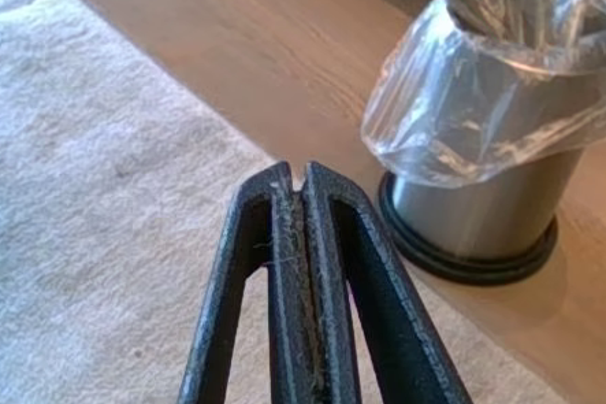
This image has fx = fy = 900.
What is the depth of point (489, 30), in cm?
92.7
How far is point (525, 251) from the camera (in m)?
1.074
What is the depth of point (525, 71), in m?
0.845
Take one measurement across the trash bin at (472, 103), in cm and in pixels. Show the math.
Actual span ≈ 23.2 cm
Edge pixels: (393, 51), (574, 169)
Span in pixels = √((574 − 393)² + (169 − 51)²) = 216 px
